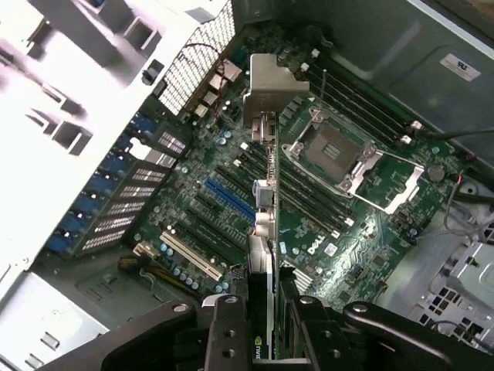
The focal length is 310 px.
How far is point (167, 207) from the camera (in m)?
0.37
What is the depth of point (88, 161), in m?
0.22
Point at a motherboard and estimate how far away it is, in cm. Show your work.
Pixel: (364, 185)
Edge pixels: (181, 112), (393, 269)
Size in the image = √((393 - 181)² + (269 - 112)²) = 264 px
True size ≈ 30.8 cm
Distance = focal length × true size / size in the image = 310 × 30.8 / 264 = 36.2 cm
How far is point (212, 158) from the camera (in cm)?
37.0
